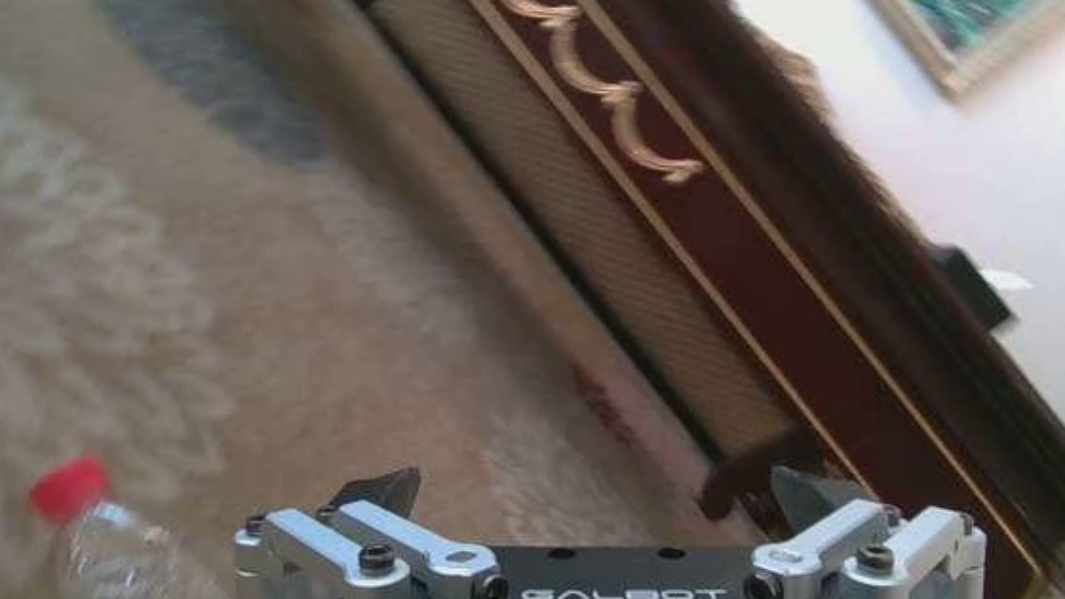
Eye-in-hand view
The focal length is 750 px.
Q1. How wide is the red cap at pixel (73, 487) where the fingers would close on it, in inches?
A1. 1.0 in.

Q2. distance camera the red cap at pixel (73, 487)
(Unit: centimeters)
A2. 37.6 cm.

